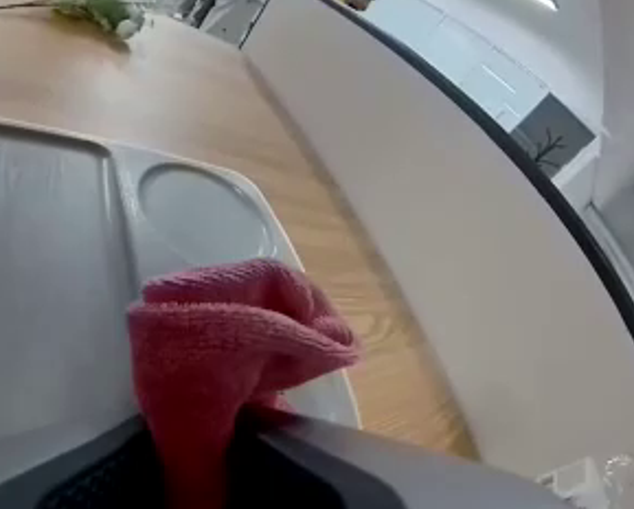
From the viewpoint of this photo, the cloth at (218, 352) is 80 mm away.
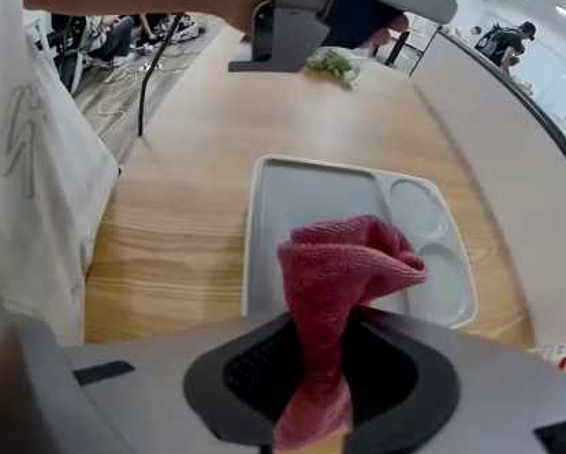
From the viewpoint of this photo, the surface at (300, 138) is 366 mm away.
